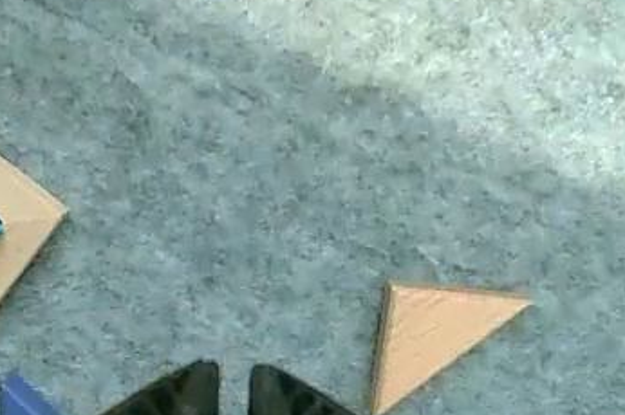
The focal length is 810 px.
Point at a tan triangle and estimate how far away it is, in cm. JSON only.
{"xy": [432, 323], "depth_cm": 19.2}
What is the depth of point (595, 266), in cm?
20.0
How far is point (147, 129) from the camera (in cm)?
19.0
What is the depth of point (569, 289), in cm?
20.1
